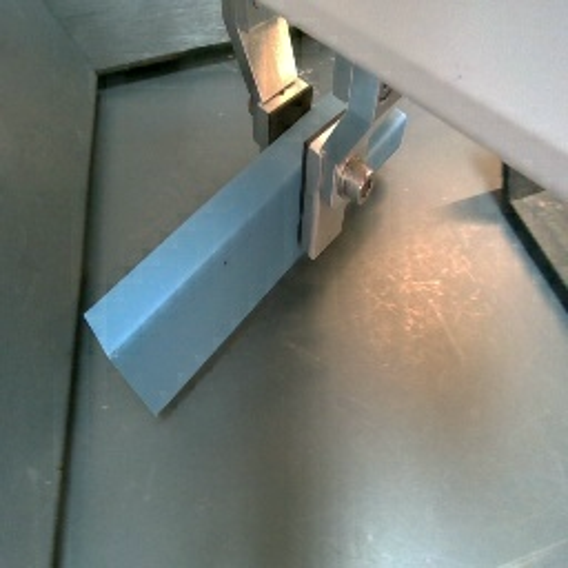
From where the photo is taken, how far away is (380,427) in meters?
0.130

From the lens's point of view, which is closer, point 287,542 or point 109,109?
point 287,542

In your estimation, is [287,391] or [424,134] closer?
[287,391]

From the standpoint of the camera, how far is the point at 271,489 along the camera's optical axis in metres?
0.122

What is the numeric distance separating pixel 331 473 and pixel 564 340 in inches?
4.20

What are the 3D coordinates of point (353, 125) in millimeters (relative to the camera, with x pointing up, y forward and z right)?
(40, 114, 25)

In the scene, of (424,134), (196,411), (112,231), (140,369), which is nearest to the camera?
(140,369)

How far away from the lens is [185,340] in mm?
124

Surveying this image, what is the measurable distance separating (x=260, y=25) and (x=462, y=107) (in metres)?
0.091

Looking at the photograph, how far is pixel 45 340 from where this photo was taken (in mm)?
134

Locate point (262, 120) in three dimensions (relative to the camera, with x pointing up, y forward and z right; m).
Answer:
(0.051, 0.142, -0.006)

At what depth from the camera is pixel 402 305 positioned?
0.153 metres

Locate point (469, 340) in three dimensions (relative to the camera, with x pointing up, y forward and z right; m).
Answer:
(-0.017, 0.144, 0.080)

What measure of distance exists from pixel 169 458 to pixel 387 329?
9.5 centimetres

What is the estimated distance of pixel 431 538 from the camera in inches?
4.48

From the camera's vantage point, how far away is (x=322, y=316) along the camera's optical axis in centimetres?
15.2

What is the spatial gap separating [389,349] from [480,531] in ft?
0.181

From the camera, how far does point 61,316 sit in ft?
0.469

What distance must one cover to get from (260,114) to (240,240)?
0.151 ft

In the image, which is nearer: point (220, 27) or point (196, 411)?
point (196, 411)

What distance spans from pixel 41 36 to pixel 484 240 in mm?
259

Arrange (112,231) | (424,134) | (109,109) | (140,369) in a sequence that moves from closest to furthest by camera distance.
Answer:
(140,369), (112,231), (424,134), (109,109)

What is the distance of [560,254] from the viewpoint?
0.153 meters
